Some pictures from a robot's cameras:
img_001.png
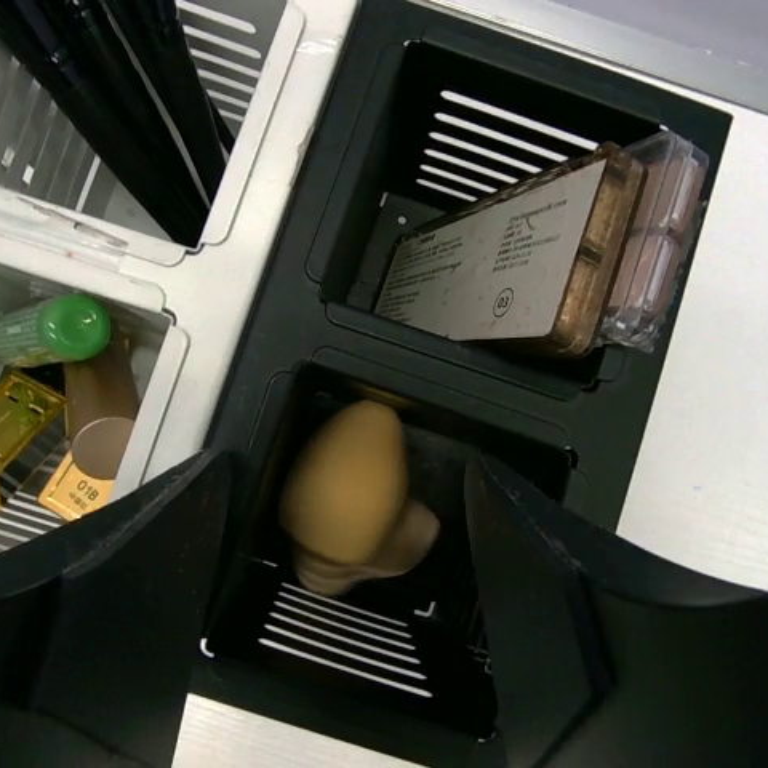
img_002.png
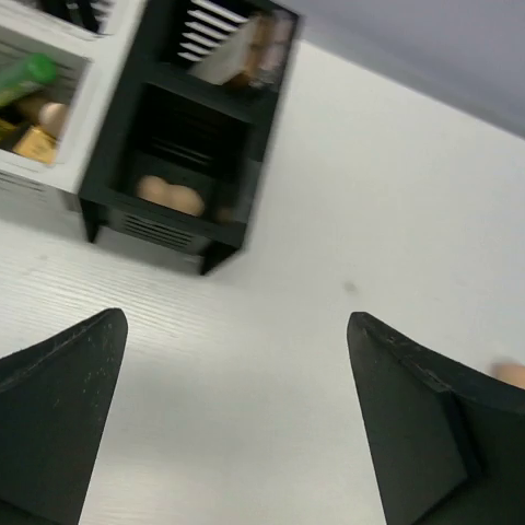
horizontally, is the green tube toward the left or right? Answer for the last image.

left

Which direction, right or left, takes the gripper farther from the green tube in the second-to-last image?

right

